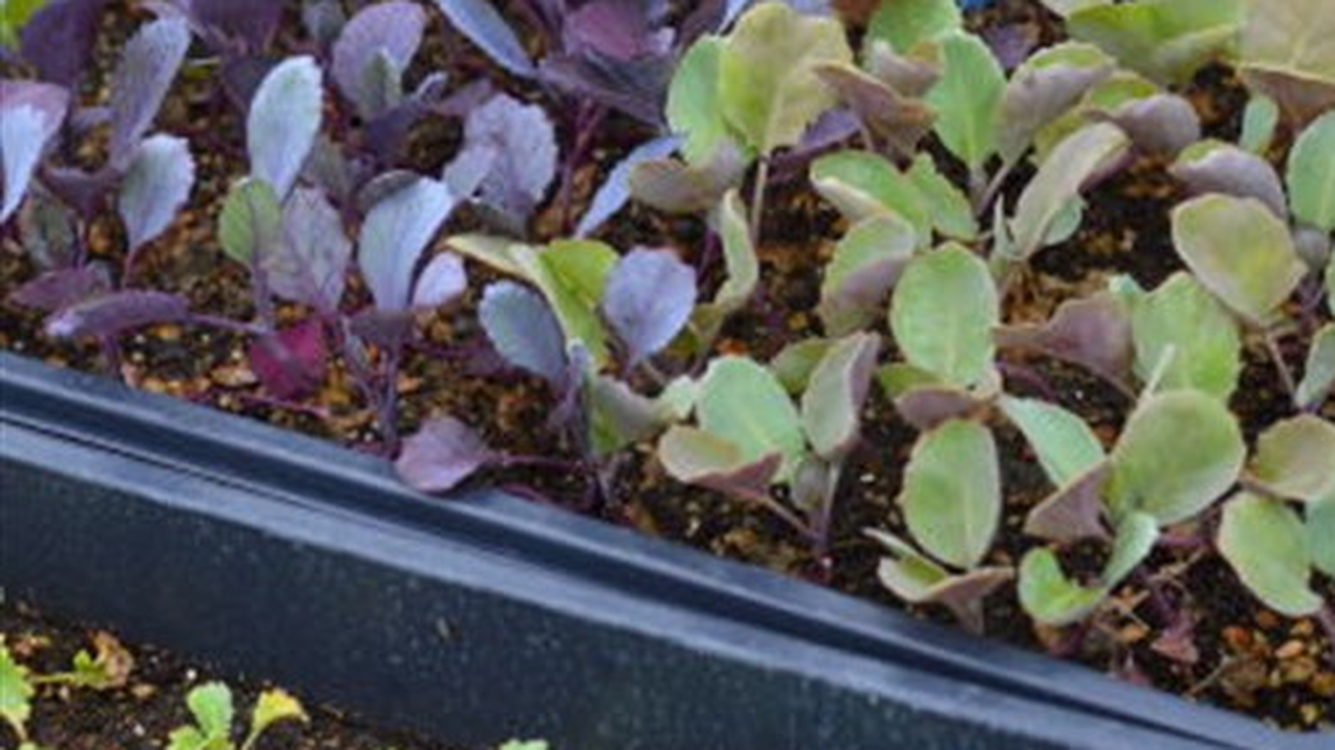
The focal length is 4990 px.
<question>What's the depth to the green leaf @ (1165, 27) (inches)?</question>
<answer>37.7 in</answer>
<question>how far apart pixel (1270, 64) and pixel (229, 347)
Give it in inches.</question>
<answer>8.4 in</answer>
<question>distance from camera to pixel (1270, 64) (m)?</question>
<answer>0.933 m</answer>
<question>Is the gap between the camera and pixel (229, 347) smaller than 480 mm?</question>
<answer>Nope</answer>
